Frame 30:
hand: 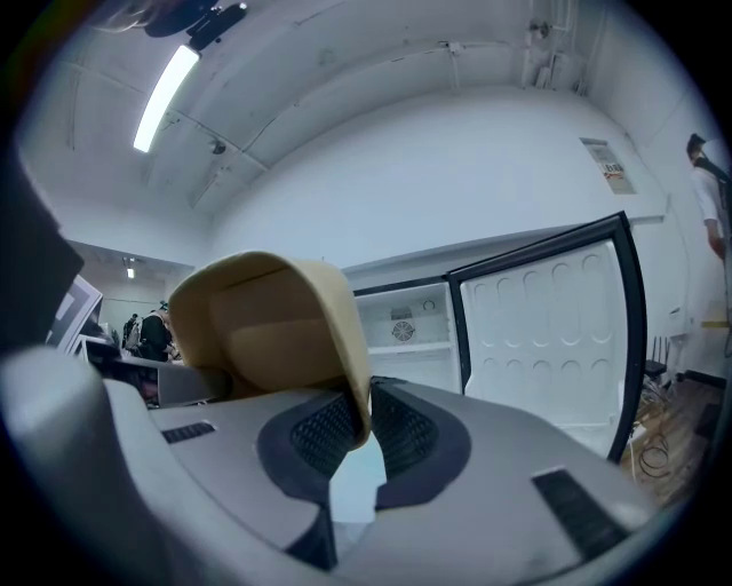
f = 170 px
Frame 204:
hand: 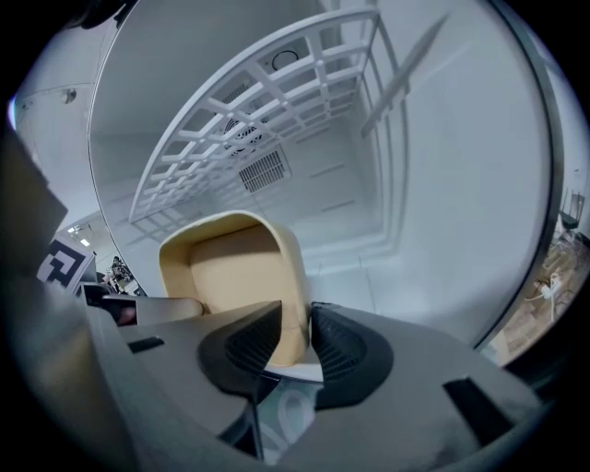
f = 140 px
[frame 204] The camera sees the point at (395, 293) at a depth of 15 cm.
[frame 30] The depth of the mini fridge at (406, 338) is 69 cm.
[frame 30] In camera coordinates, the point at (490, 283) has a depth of 34 cm.
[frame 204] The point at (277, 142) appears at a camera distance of 18 cm.
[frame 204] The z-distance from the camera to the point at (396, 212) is 14 cm.
